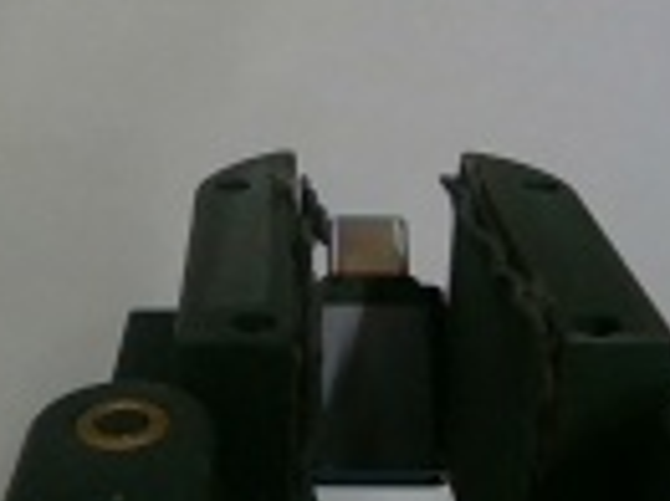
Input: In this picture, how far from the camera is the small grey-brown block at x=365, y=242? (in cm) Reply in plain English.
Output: The small grey-brown block at x=365, y=242 appears at a camera distance of 9.6 cm.
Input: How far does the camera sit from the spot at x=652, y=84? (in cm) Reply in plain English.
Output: In this image, the depth of the spot at x=652, y=84 is roughly 20.0 cm.
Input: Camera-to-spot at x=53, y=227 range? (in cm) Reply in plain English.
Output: In this image, the depth of the spot at x=53, y=227 is roughly 17.7 cm.
